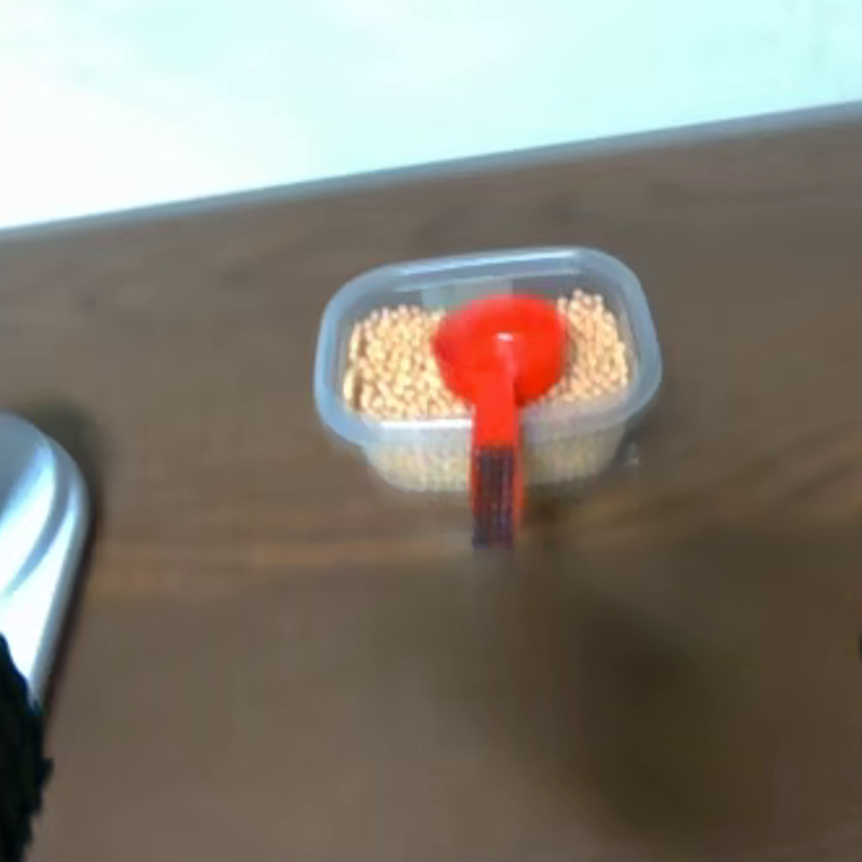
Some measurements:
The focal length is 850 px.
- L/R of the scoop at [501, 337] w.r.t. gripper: right
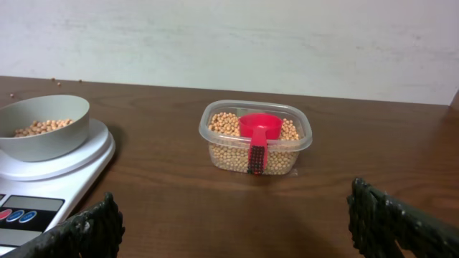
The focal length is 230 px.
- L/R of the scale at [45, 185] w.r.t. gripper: left
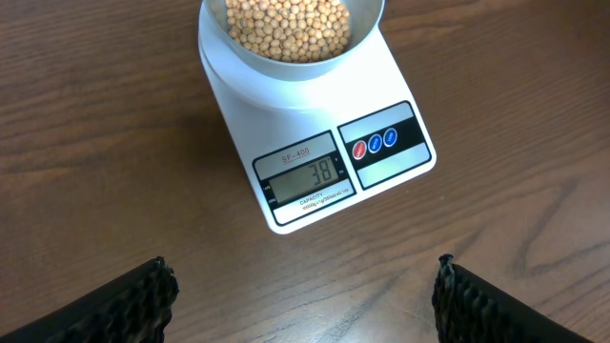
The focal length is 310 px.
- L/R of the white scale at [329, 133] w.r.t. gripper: right
